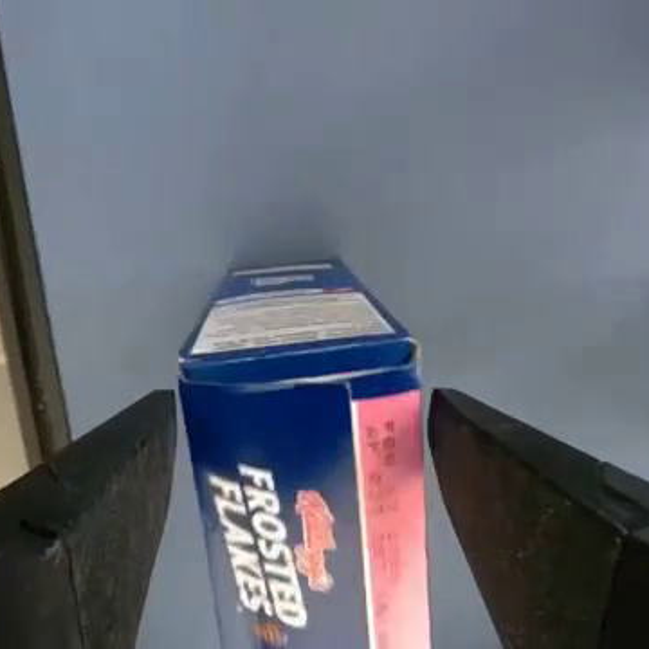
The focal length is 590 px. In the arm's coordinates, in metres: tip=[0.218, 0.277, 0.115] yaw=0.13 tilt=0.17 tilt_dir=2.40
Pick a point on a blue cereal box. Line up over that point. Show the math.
Blue cereal box: at (301, 449)
Going straight down, the gripper lands at: (316, 422)
Error right in the image ≈ -0.002 m
Error up in the image ≈ 0.000 m
Image right, in the arm's axes = (cos(yaw), sin(yaw)) = (cos(0.13), sin(0.13)) = (0.992, 0.130)
Image up, in the arm's axes = (-sin(yaw), cos(yaw)) = (-0.130, 0.992)
Move = error right · image right + error up · image up = -0.002 · (0.992, 0.130) + 0.000 · (-0.130, 0.992) = (-0.002, 0.000) m
New position = tip + move = (0.218, 0.277) + (-0.002, 0.000) = (0.216, 0.277) m
Length of the move = √((-0.002)² + 0.000²) = 0.002 m
Already lined up (within 0.02 m)? 0.002 < 0.02, so yes
